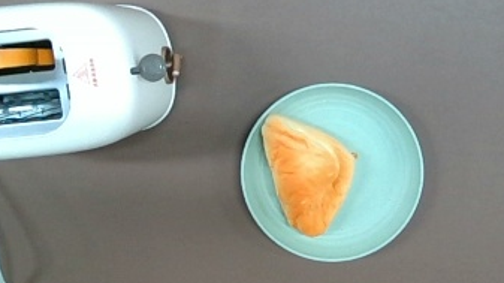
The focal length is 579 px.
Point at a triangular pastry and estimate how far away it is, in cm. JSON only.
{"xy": [309, 175], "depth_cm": 60.4}
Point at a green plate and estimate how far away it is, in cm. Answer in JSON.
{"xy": [386, 181], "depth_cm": 64.7}
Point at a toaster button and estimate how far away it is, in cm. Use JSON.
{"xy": [150, 68], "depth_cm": 50.1}
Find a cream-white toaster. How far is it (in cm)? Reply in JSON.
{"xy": [104, 93], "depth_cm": 48.4}
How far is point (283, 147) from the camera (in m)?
0.606
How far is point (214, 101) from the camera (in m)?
0.645
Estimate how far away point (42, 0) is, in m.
0.635
